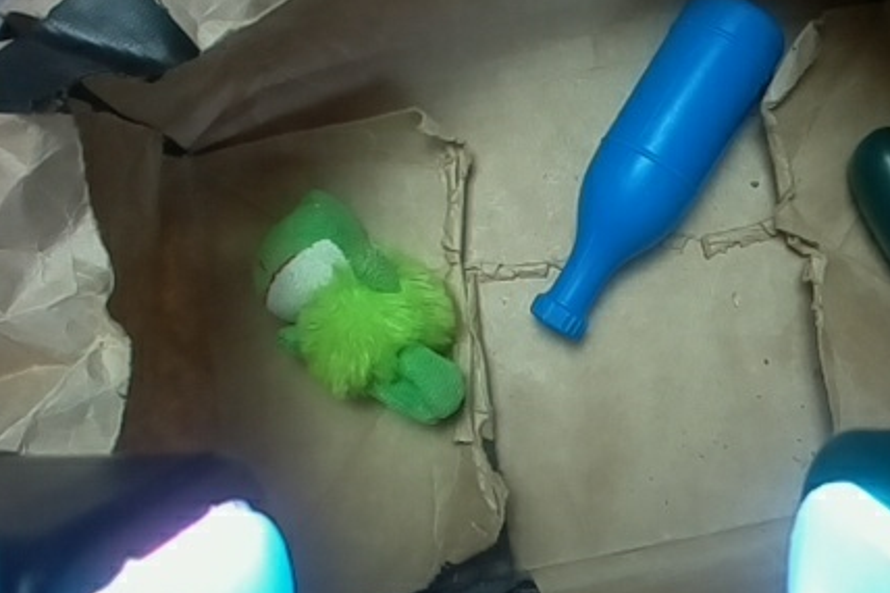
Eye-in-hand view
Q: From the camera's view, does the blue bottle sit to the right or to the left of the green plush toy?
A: right
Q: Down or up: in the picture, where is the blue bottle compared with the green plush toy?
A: up
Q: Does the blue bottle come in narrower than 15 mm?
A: no
